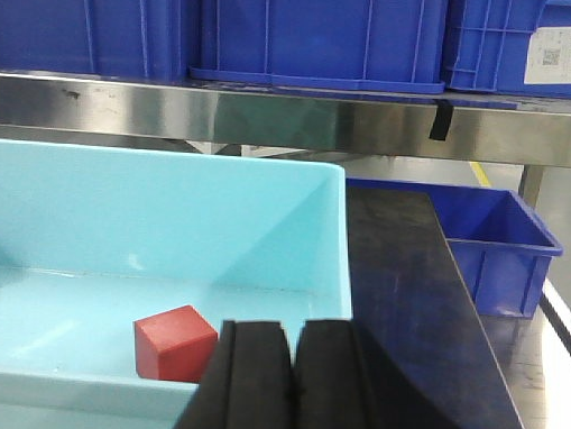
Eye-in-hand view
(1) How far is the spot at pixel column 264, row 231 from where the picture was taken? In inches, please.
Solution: 15.7
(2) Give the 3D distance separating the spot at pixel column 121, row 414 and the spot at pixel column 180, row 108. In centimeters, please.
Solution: 46.8
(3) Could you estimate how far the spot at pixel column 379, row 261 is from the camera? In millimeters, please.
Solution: 471
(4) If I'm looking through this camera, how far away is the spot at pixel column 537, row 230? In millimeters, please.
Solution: 1153
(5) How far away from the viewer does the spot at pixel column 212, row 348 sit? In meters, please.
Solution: 0.306
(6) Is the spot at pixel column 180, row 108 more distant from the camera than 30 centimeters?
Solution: Yes.
